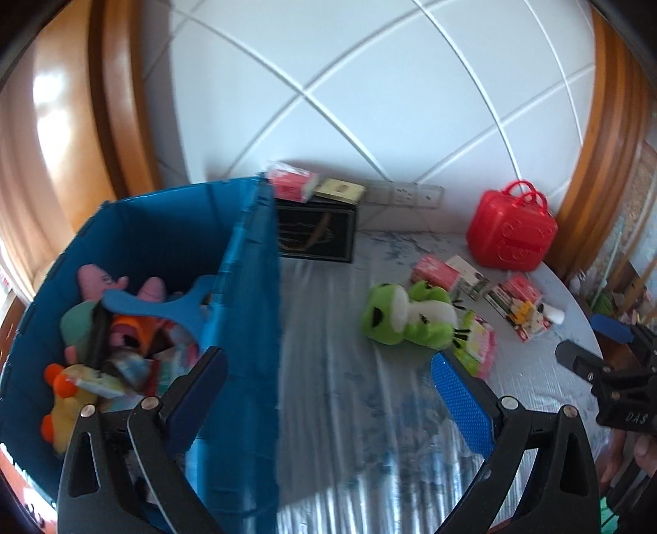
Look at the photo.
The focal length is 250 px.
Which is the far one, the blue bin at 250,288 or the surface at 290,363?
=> the surface at 290,363
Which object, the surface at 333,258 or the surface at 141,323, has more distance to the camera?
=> the surface at 333,258
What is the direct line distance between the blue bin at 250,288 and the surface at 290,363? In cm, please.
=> 27.9 centimeters
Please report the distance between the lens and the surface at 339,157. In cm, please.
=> 65.4 centimeters
